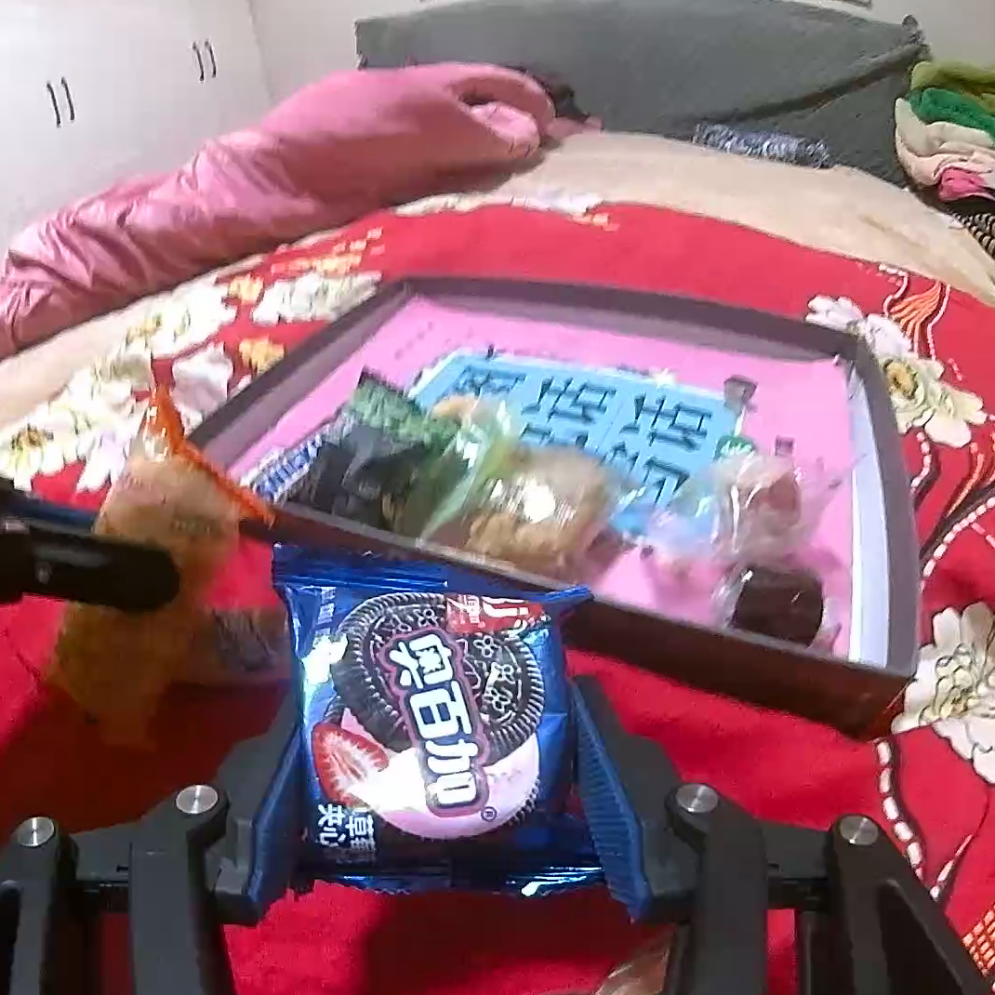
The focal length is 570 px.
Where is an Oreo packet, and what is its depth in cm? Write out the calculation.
Position in the image: (437, 702)
Opposite edges: (302, 725), (572, 713)
Size in the image = √((572 - 302)² + (725 - 713)²) = 270 px
Physical size ≈ 4.8 cm
Depth = focal length · physical size / size in the image = 570 · 4.8 / 270 = 10.1 cm
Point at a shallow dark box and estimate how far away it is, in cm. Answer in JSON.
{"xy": [845, 694], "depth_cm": 12.5}
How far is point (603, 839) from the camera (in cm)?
7.8
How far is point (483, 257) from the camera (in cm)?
45.3
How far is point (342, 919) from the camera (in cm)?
12.6
